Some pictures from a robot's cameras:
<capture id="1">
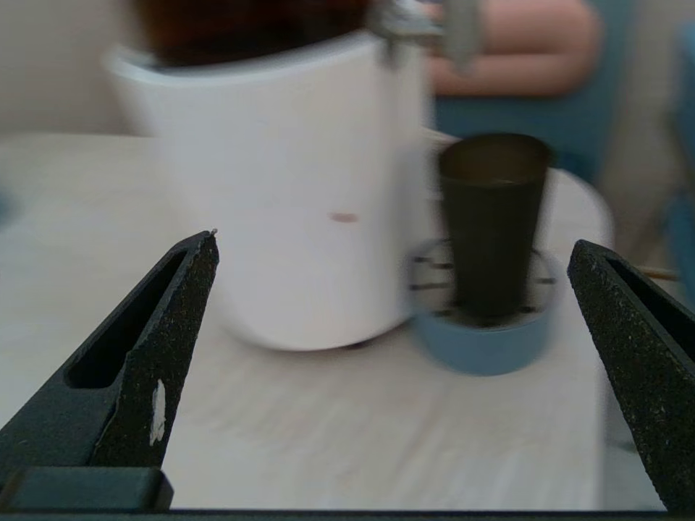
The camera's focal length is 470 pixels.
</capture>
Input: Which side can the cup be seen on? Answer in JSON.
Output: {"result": "right"}
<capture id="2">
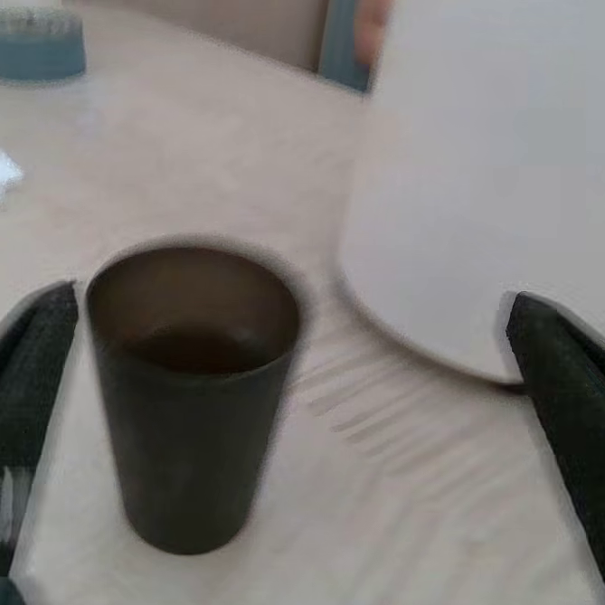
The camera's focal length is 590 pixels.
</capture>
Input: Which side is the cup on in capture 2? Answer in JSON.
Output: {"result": "left"}
